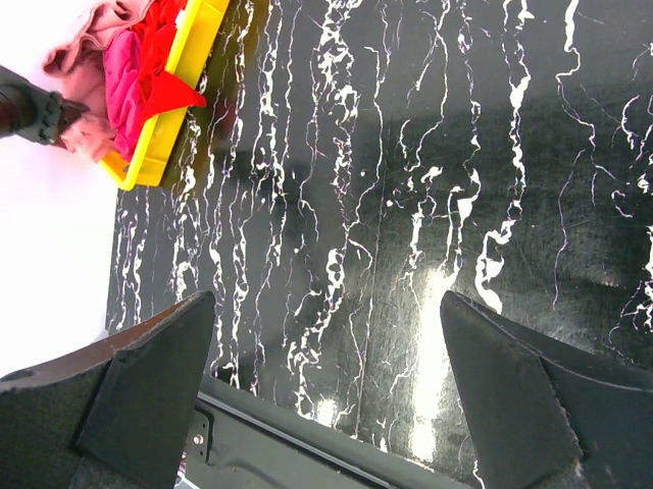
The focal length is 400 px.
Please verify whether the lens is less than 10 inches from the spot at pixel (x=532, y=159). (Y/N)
N
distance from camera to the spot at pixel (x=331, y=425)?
17.7 inches
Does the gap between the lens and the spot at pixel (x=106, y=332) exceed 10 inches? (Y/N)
Y
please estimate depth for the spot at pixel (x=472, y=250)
14.4 inches
